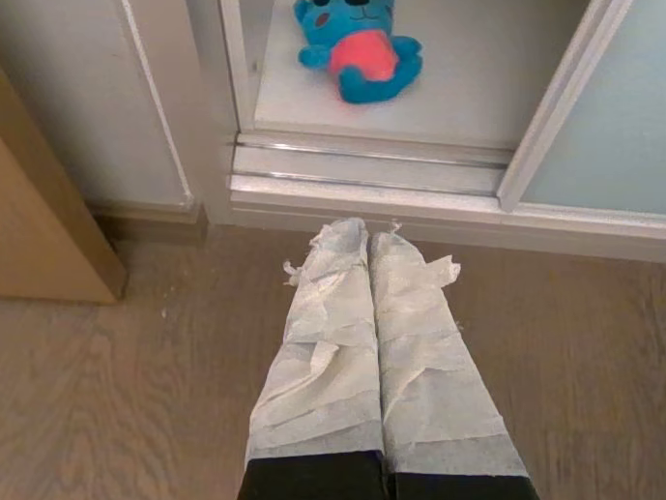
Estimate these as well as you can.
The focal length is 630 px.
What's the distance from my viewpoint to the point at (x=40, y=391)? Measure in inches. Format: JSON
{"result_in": 28.2}

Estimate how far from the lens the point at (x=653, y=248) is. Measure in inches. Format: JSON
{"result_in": 31.8}

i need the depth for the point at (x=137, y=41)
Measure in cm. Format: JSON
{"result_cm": 53.3}

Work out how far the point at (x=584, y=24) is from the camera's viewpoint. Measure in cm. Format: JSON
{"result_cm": 52.2}

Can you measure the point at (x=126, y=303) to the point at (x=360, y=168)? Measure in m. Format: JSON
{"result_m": 0.336}

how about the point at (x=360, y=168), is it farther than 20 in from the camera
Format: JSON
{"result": true}

